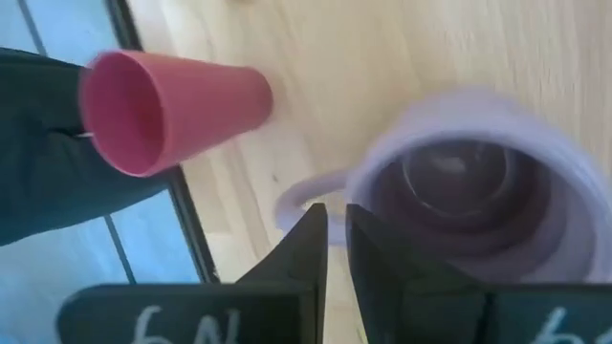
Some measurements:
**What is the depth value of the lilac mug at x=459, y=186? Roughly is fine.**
20 centimetres.

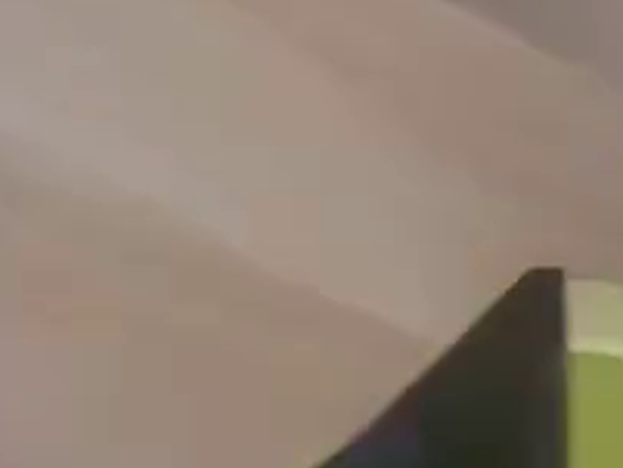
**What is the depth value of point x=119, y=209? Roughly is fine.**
31 centimetres.

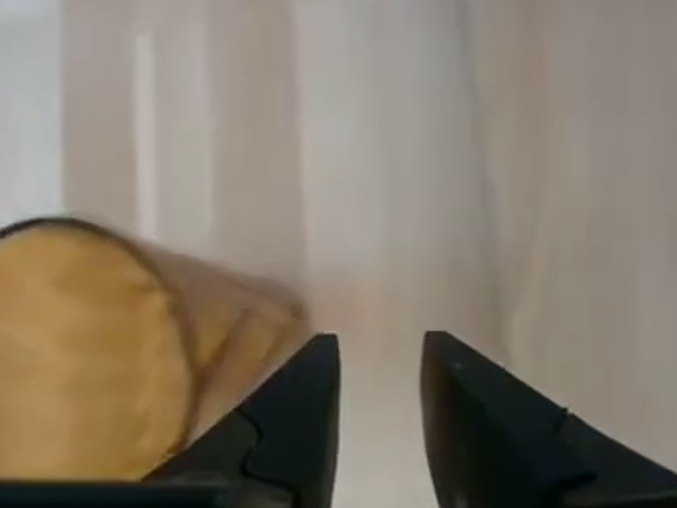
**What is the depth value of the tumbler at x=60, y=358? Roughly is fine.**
18 centimetres.

